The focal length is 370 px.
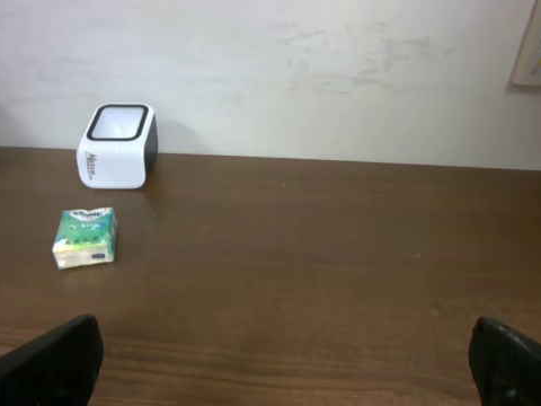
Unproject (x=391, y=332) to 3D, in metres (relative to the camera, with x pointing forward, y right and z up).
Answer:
(0.309, 0.104, -0.110)

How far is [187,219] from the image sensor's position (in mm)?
458

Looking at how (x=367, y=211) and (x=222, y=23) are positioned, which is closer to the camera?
(x=367, y=211)

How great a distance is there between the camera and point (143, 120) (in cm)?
54.1

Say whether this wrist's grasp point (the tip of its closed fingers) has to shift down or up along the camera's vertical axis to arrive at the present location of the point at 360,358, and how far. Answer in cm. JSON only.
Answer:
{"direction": "down", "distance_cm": 8.8}

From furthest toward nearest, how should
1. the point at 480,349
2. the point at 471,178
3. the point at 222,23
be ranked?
the point at 471,178, the point at 222,23, the point at 480,349

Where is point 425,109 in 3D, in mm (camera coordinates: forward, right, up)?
(587, 253, 152)

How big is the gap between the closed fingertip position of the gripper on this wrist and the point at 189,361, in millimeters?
216

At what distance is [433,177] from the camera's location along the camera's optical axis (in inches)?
23.17

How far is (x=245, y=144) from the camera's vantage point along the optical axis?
0.633 meters

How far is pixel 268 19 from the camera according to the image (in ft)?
1.756

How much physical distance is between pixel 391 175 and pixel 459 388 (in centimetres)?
38.0

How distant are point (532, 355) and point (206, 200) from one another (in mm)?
456

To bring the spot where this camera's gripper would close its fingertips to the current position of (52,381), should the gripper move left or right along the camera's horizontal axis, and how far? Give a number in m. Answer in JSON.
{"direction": "left", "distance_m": 0.049}

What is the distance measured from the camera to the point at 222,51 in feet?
1.838

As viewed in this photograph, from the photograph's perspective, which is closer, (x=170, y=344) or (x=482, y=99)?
(x=170, y=344)

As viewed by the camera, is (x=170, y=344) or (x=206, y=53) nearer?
(x=170, y=344)

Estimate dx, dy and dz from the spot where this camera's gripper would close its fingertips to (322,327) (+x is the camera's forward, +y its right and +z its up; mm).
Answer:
(218, 42, -72)

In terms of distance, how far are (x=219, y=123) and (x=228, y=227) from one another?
24.0 cm

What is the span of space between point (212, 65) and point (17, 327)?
430mm

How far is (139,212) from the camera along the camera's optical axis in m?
0.469

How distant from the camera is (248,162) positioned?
61.6cm

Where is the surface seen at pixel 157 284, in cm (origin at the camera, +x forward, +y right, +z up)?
(35.5, -10.9, -7.9)

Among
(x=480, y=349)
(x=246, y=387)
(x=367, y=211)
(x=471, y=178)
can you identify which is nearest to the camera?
(x=480, y=349)

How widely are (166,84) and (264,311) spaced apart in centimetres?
42.1

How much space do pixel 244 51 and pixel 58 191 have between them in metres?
0.337

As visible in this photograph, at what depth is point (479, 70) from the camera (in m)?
0.553
